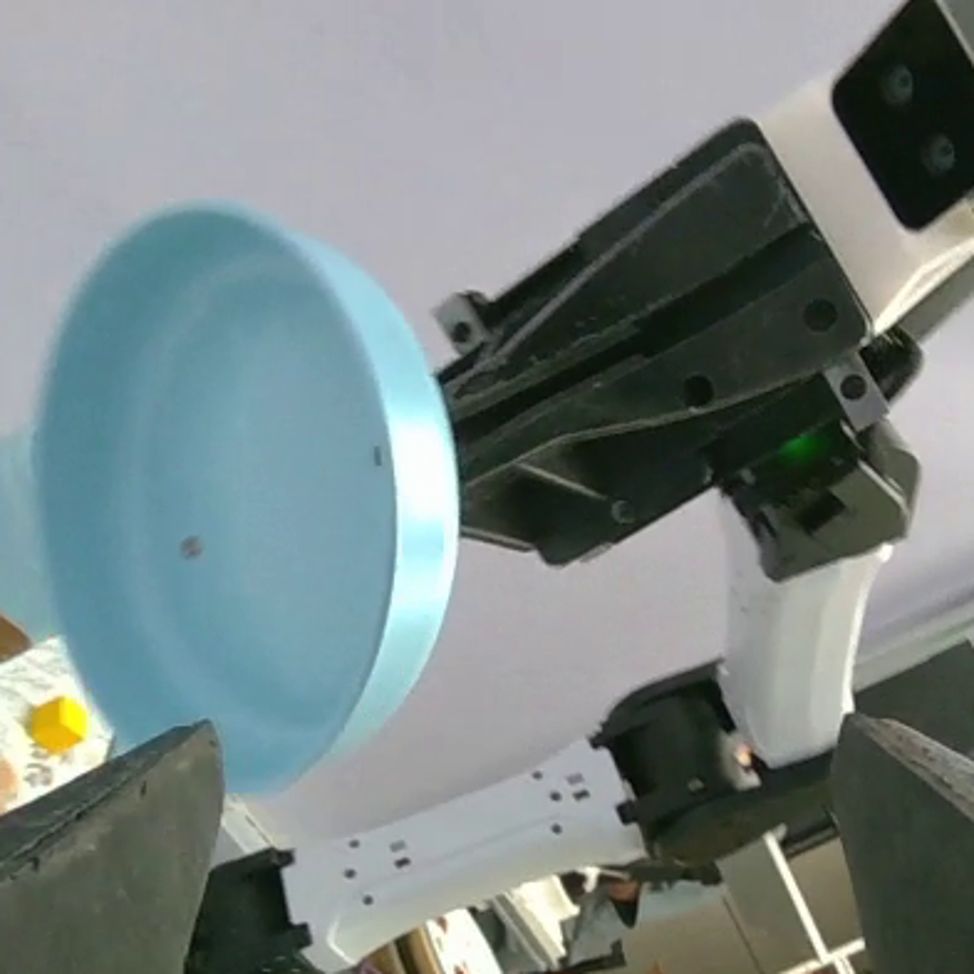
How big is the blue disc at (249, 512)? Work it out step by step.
Real span ~ 11.0 cm
Opposite edges: (216, 210), (280, 786)
Span in pixels = sqrt((280 - 216)**2 + (786 - 210)**2) = 580 px
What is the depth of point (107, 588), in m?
0.242
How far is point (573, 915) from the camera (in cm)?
166.7
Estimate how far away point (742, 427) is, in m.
0.275
